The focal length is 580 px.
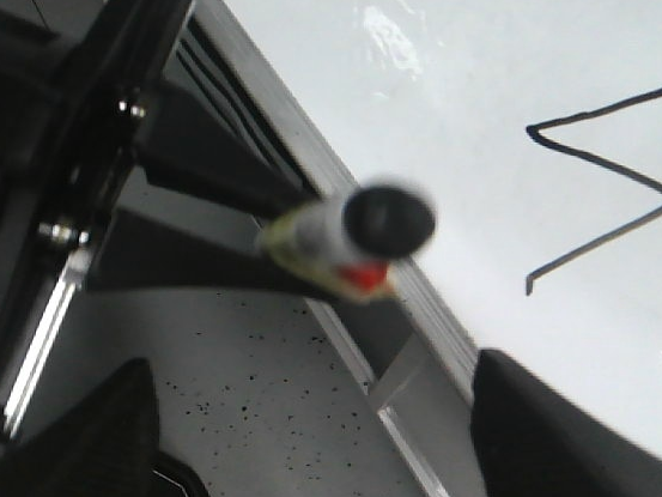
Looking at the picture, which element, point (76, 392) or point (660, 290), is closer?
point (660, 290)

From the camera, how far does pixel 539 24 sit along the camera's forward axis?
0.244 m

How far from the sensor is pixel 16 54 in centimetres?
13.3

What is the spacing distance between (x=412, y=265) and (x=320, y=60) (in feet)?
0.382

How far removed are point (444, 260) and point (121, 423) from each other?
0.198 metres

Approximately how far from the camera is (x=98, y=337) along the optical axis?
1.148m

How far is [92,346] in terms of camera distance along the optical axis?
1140 millimetres

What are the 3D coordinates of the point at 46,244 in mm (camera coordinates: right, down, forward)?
(-69, -1, 140)

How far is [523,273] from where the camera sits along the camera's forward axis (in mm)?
252

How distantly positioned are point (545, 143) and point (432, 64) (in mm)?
63

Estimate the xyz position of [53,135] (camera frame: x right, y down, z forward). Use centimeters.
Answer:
(-6.3, -2.5, 13.1)

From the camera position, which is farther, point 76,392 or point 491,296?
point 76,392

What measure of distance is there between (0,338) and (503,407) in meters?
0.119

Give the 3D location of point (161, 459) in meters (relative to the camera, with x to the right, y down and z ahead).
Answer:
(-0.299, 0.370, 1.035)

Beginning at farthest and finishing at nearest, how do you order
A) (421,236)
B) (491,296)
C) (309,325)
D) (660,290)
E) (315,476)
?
(309,325) → (315,476) → (491,296) → (660,290) → (421,236)

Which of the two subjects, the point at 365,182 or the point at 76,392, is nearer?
the point at 365,182

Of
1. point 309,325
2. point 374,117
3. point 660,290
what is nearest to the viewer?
point 660,290

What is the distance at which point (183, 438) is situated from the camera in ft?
3.560

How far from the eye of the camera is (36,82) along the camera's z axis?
12.6cm

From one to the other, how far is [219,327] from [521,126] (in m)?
0.995

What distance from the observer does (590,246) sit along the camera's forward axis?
0.238m

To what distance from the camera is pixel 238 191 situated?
15.9cm
